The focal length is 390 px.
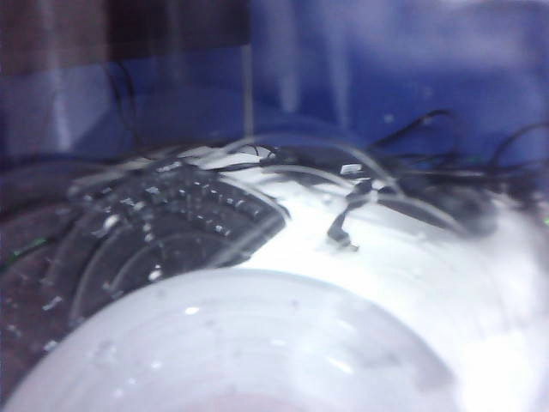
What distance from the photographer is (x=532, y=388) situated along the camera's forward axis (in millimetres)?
198

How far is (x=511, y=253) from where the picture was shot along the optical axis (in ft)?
0.99

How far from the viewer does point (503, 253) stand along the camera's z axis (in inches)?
11.91

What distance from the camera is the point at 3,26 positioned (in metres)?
0.24

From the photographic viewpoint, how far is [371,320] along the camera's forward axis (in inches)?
10.72
